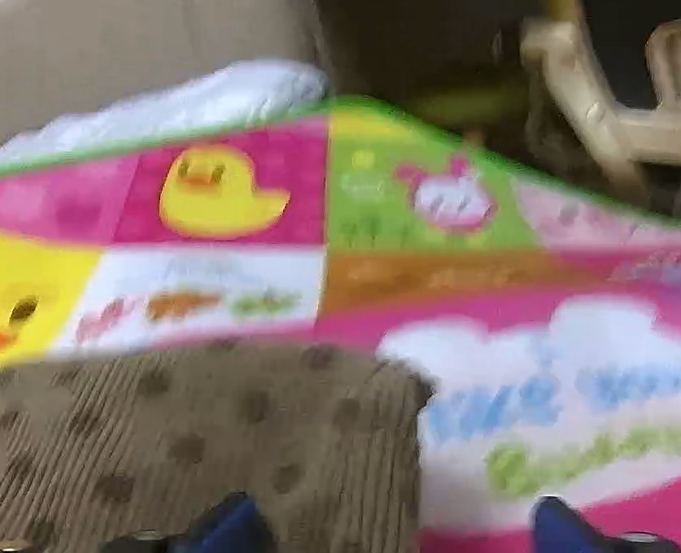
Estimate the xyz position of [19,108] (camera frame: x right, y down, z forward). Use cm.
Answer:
(-70.7, -39.1, 118.4)

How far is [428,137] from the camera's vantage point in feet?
2.131

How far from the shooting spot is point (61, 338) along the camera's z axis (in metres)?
0.373

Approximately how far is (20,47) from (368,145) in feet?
3.082

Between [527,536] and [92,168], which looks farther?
[92,168]

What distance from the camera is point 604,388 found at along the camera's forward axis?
20.8 cm

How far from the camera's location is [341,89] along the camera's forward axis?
115.3 cm

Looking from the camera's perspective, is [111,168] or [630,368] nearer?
[630,368]

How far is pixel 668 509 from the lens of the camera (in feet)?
0.525

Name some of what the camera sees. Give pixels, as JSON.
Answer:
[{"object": "brown dotted garment", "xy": [189, 464]}]

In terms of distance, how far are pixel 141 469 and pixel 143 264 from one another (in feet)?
1.123

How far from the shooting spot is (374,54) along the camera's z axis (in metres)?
1.298

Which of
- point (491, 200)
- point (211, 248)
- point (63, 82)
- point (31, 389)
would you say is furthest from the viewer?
point (63, 82)

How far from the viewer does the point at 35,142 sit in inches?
42.14

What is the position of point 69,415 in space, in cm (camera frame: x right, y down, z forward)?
(-7.3, 3.5, 14.9)

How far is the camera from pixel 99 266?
1.517 feet

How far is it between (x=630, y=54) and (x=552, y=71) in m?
0.102

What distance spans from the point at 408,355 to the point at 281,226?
1.009 ft
